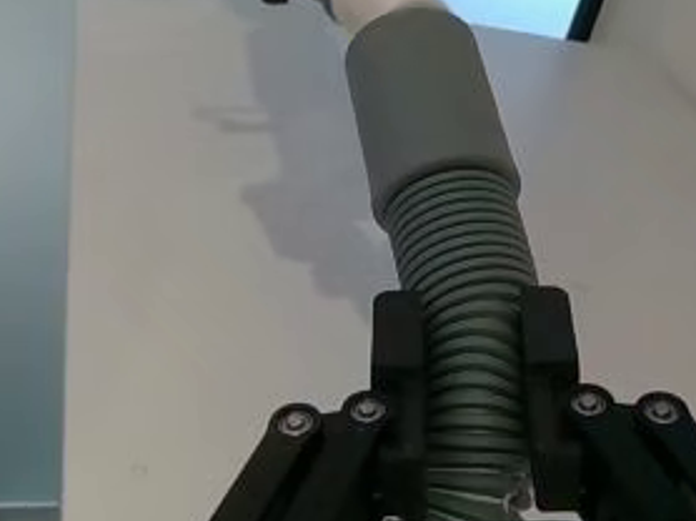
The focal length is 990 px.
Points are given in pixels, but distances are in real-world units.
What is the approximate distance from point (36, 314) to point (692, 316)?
76.1cm

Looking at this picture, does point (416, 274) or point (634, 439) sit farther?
point (416, 274)

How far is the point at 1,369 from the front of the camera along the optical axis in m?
1.099

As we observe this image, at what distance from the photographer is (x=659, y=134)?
0.674m

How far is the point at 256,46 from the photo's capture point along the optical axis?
0.632 metres

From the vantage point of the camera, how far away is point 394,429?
164mm

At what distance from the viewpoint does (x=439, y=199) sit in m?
0.188

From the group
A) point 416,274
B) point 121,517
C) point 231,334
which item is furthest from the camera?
point 231,334

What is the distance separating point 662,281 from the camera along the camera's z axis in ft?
1.664

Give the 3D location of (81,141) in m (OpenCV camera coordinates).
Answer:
(-0.132, -0.060, 0.502)

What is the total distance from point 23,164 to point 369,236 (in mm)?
569

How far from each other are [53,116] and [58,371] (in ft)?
1.063

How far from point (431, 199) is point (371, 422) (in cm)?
4.8

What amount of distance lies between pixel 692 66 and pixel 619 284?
13.54 inches

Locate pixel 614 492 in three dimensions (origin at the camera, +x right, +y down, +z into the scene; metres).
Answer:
(0.041, 0.035, 0.150)

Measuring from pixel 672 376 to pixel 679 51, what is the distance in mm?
433

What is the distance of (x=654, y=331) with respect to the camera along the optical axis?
468 mm

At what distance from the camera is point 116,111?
0.532 m

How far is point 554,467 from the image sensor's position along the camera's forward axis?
0.521 feet

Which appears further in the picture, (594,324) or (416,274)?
(594,324)

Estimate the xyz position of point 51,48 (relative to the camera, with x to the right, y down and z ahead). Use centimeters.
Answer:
(-25.9, -18.7, 87.5)

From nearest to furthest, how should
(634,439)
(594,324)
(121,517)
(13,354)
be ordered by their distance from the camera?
(634,439) < (121,517) < (594,324) < (13,354)

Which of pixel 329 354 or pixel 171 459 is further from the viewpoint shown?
pixel 329 354
